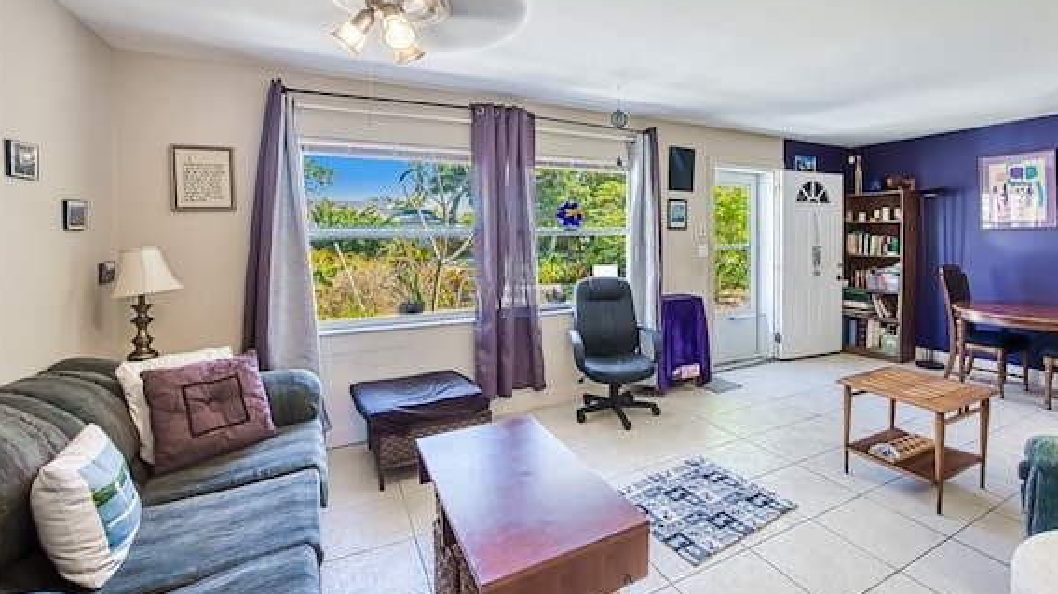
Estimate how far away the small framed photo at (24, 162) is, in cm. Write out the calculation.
Edges: (21, 140), (21, 179)
Real span ≈ 14.7 cm
Apparent span = 179 − 140 = 39 px
Focal length ≈ 500 px
Distance = focal length × real span ÷ apparent span = 500 × 14.7 ÷ 39 = 188.5 cm
